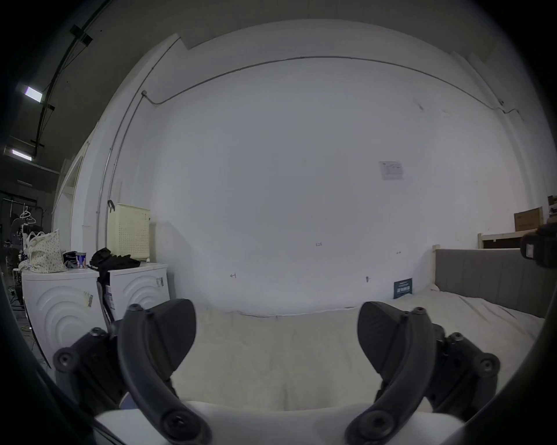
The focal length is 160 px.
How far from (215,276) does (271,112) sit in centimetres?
151.0

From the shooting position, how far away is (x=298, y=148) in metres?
1.213

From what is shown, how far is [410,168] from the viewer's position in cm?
104.6

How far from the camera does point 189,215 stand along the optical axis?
1.316 meters

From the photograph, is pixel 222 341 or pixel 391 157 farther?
pixel 391 157

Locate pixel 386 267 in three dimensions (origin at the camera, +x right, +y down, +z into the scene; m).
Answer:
(0.783, 0.322, 1.011)

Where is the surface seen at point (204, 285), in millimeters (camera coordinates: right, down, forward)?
(-620, 519, 1219)

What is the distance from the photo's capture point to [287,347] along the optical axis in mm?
607

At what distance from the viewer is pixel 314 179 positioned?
1167 millimetres

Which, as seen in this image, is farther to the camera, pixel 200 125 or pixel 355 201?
pixel 200 125

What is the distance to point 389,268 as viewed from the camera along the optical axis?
100.5 cm

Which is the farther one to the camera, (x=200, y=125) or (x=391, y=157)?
(x=200, y=125)

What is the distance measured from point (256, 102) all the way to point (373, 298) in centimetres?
200.2

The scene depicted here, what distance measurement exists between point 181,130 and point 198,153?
0.527m

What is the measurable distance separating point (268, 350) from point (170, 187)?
1.598 m

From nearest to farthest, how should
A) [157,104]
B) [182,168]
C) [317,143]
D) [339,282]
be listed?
[339,282] < [317,143] < [182,168] < [157,104]

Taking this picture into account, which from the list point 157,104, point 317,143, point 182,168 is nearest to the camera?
point 317,143

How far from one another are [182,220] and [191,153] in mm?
673

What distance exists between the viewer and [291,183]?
119.1 cm

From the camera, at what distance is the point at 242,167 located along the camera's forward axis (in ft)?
4.178

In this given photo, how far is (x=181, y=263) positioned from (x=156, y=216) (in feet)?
1.916

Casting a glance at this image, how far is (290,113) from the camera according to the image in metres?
1.262

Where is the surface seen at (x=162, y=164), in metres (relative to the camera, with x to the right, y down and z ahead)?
(-1.301, -0.662, 1.467)
